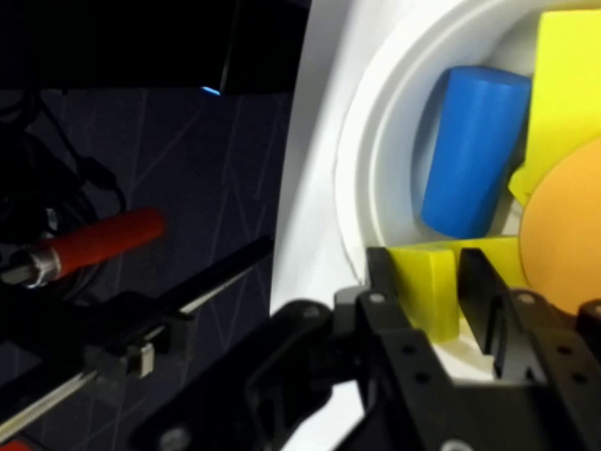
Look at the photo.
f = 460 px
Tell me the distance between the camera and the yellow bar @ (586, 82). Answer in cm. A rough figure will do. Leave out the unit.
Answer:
15
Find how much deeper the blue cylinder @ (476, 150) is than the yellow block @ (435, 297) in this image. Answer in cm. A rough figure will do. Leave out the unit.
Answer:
3
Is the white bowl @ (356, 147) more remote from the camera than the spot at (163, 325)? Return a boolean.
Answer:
false
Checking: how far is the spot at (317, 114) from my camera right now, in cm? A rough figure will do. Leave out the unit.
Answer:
23
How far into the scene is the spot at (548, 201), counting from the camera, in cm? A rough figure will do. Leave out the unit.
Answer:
15
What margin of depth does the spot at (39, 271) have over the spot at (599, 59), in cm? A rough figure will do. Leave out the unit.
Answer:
9
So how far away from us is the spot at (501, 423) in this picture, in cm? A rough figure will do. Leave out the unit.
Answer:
8
